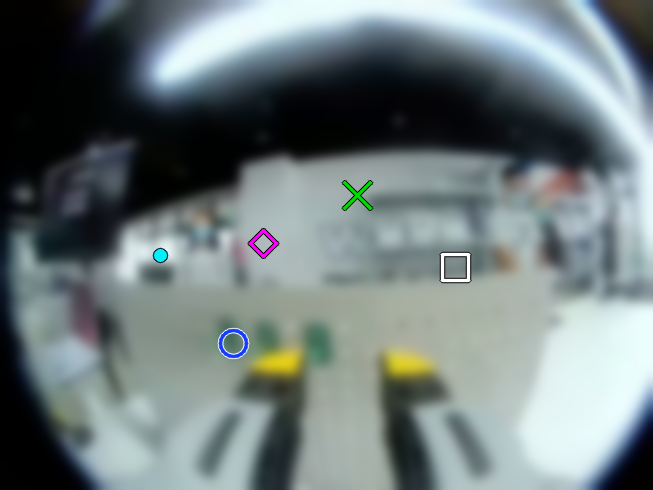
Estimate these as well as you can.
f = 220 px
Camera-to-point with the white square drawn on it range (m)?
2.42

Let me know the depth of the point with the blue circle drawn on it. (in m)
0.20

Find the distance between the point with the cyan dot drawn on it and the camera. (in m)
3.72

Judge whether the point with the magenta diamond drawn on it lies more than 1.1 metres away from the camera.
Yes

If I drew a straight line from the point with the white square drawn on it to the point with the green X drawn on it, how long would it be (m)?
1.54

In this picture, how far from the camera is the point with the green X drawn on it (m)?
2.68

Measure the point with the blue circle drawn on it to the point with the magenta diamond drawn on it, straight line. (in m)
2.58

